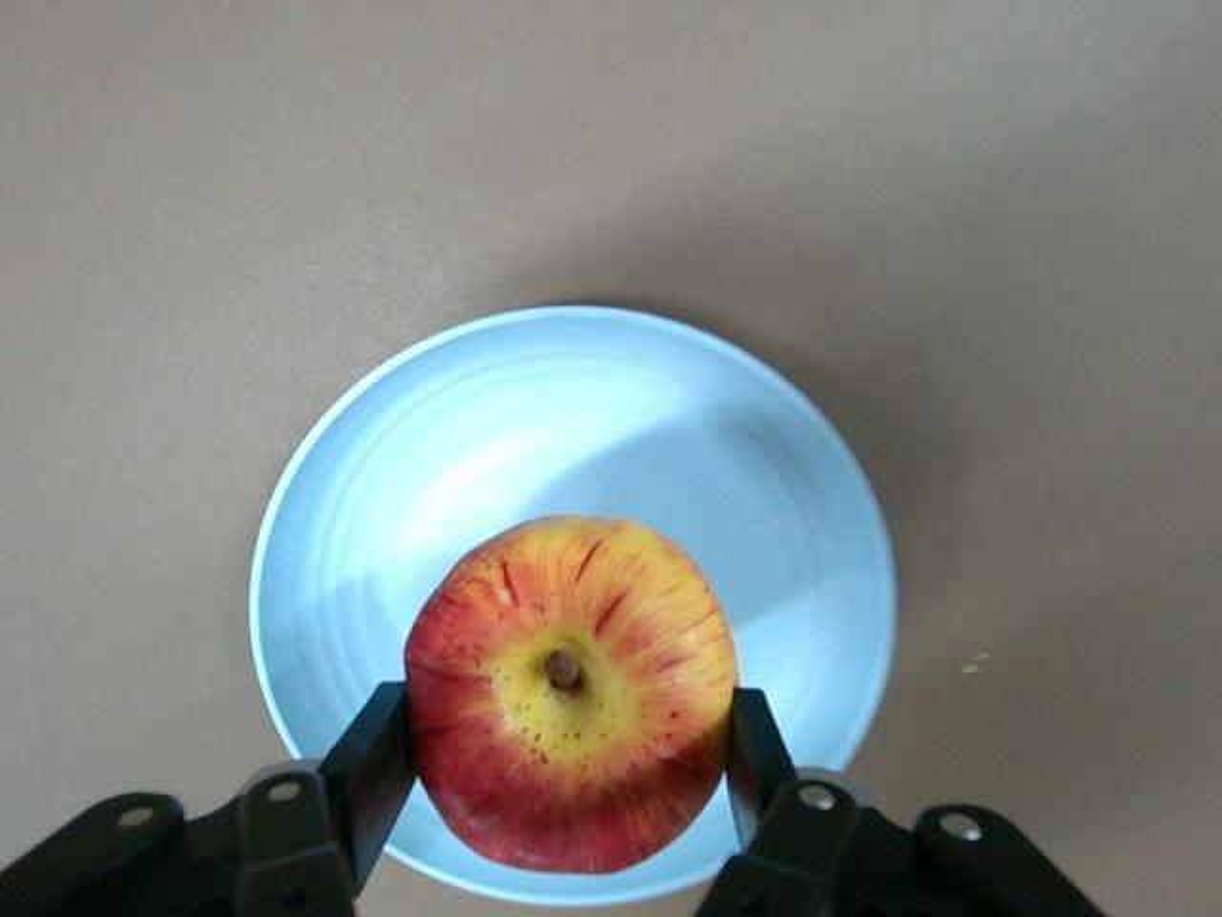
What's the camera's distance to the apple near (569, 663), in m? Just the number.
0.142

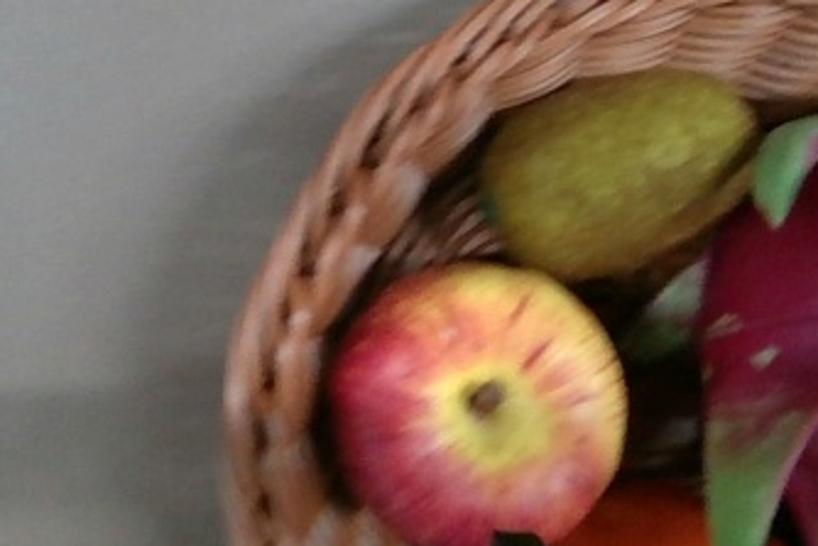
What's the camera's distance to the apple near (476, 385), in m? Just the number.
0.218

